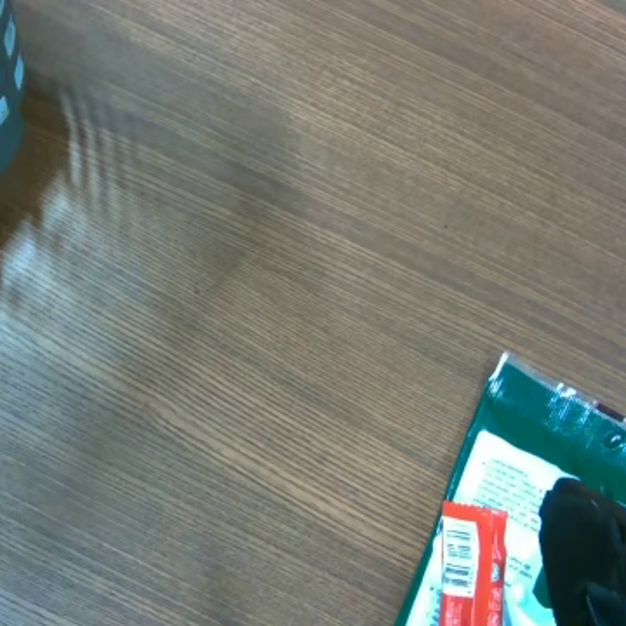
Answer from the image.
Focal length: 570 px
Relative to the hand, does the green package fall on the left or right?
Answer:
Right.
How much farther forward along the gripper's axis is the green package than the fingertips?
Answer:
16.5 cm.
